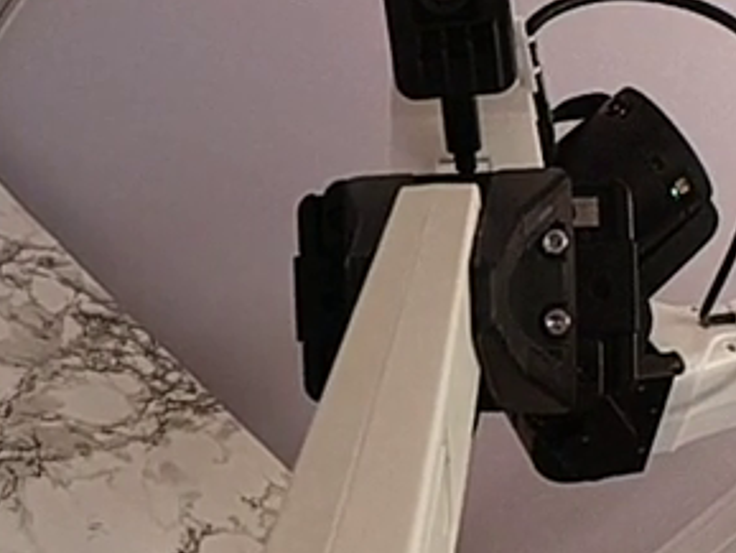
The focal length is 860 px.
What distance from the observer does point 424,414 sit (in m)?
0.12

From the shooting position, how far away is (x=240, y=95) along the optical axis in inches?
29.88

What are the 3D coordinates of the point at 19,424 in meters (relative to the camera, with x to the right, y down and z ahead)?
(-0.228, 0.097, 0.527)

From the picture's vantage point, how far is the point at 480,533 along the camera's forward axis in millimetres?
762

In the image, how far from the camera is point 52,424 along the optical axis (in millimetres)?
555

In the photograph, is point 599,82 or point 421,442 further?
point 599,82

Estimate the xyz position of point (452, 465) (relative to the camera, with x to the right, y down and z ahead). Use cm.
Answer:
(1.3, 2.9, 13.0)

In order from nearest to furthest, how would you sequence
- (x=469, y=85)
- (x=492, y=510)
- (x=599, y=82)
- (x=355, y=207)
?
(x=355, y=207), (x=469, y=85), (x=599, y=82), (x=492, y=510)

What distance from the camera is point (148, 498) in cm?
56.6

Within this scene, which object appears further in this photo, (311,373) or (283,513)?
(311,373)

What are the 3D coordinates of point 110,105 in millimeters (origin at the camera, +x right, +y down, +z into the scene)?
(-244, -164, 787)

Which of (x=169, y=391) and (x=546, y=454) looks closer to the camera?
(x=546, y=454)

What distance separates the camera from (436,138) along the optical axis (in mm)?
259

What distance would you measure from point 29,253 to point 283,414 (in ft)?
0.89

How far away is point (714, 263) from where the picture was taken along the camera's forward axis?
0.67 meters

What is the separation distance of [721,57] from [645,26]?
0.07 meters

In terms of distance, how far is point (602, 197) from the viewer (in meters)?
0.25

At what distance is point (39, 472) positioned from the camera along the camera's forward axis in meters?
0.51

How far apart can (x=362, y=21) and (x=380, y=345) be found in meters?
0.64

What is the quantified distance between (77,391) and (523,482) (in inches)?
15.55

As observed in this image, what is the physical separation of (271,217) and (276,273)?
0.05m

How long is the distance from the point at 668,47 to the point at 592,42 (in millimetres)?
66

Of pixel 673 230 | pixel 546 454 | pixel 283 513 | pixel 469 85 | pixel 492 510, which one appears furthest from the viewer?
pixel 492 510
